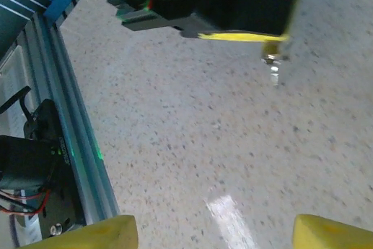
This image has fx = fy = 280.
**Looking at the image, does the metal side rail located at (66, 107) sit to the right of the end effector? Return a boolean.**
false

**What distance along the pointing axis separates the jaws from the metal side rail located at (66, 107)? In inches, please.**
11.5 inches

